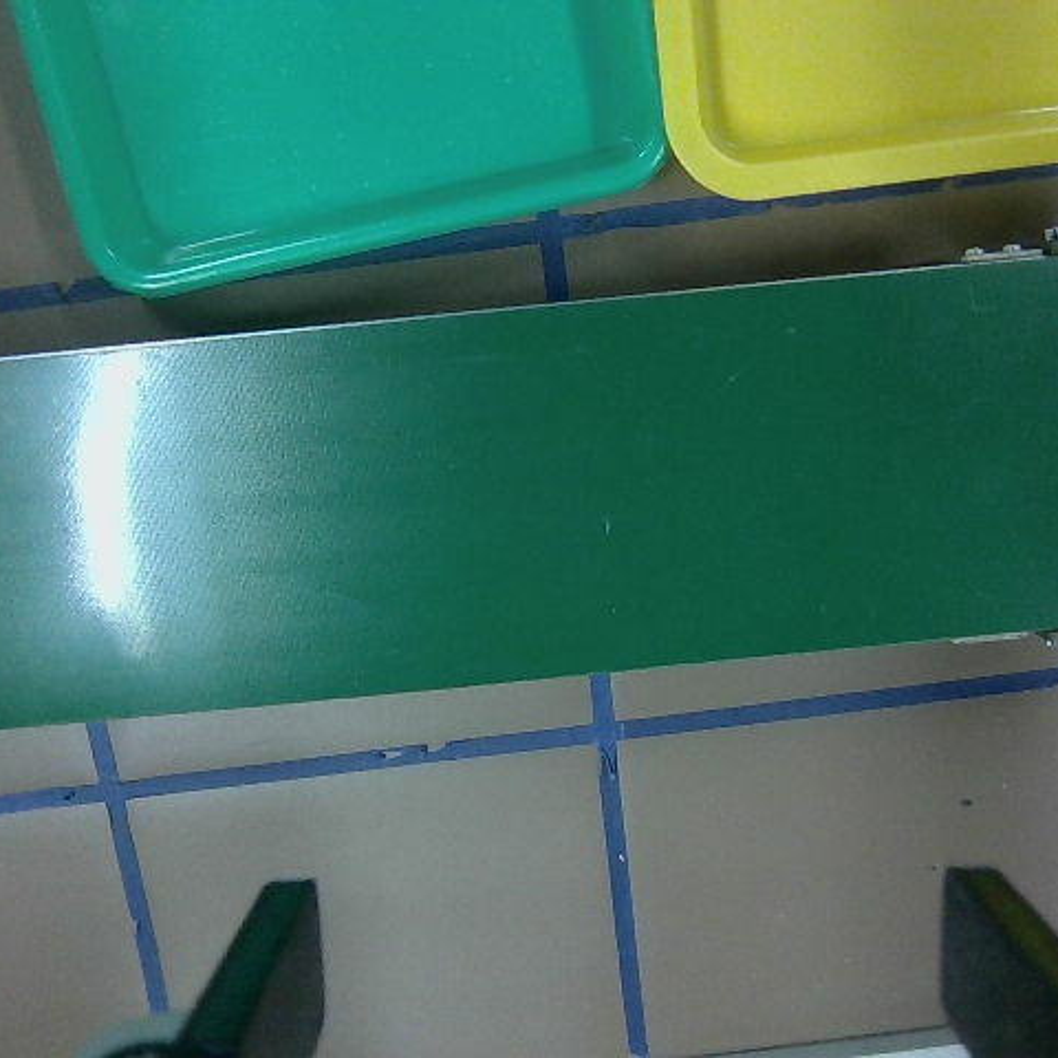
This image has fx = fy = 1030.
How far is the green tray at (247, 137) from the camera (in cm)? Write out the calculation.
Real size ≈ 24.7 cm
Edges: (56, 147), (662, 147)
Size in pixels = 662 − 56 = 606 px
Distance = focal length × real size / size in pixels = 1030 × 24.7 / 606 = 42.0 cm
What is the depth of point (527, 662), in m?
0.417
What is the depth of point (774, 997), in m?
0.536
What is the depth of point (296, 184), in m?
0.443
